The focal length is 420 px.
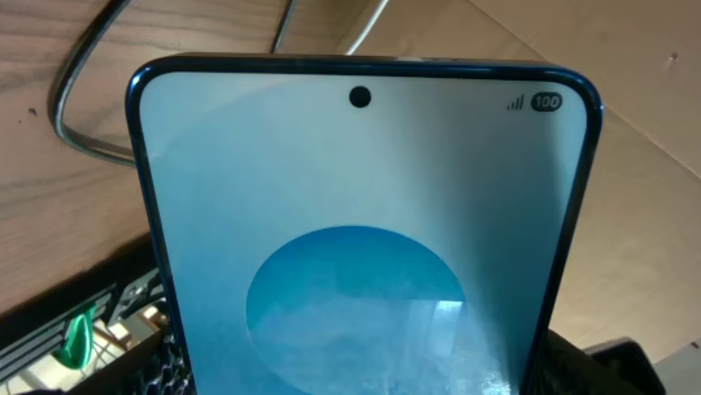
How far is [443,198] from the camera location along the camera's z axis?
71mm

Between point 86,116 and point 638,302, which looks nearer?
point 86,116

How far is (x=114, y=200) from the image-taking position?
1.015ft

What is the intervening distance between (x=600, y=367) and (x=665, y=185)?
85.8 centimetres

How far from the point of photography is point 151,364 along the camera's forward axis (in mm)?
77

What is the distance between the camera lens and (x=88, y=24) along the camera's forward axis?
18.9 centimetres

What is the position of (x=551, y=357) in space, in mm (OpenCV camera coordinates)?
(39, 31, 80)

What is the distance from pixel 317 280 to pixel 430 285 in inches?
0.83

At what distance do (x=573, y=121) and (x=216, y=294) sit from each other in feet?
0.23

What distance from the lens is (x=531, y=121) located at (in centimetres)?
6.5

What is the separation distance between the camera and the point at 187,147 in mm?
69

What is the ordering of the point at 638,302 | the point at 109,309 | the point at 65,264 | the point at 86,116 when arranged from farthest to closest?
the point at 638,302
the point at 109,309
the point at 65,264
the point at 86,116

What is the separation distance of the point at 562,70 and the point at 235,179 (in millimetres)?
54

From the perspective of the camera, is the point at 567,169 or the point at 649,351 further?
the point at 649,351

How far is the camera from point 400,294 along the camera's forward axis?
79 mm

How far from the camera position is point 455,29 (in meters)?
0.81

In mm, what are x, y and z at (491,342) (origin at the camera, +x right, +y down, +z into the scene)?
(28, 28, 82)

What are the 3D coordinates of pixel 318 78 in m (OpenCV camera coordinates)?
(-0.005, -0.018, 0.064)

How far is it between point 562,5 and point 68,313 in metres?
0.84

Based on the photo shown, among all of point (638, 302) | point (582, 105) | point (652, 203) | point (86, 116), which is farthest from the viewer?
point (638, 302)

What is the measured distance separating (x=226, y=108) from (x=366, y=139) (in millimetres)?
22

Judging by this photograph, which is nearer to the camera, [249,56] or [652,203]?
[249,56]

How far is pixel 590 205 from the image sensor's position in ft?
2.65
